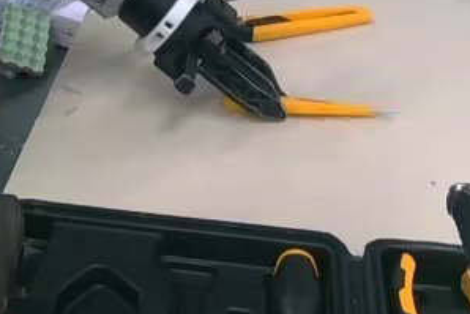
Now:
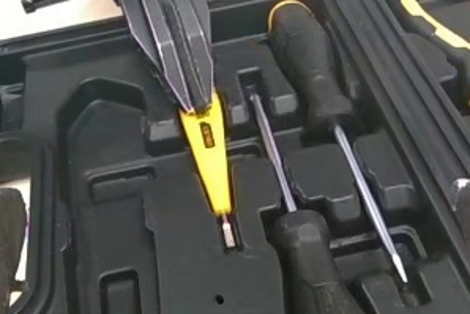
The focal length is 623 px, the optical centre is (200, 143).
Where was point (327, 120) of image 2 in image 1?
out of view
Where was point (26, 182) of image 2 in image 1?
out of view
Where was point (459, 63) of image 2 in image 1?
out of view
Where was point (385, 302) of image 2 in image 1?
out of view
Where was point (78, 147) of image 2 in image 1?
out of view
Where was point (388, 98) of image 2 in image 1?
out of view
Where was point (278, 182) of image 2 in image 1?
out of view
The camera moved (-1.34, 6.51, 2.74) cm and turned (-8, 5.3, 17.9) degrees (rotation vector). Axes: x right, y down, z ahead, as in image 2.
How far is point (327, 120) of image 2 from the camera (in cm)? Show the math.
In image 1: out of view, so can't triangulate
Estimated depth ≈ 24.6 cm
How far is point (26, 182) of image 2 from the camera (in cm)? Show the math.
In image 1: out of view, so can't triangulate
Estimated depth ≈ 26.2 cm
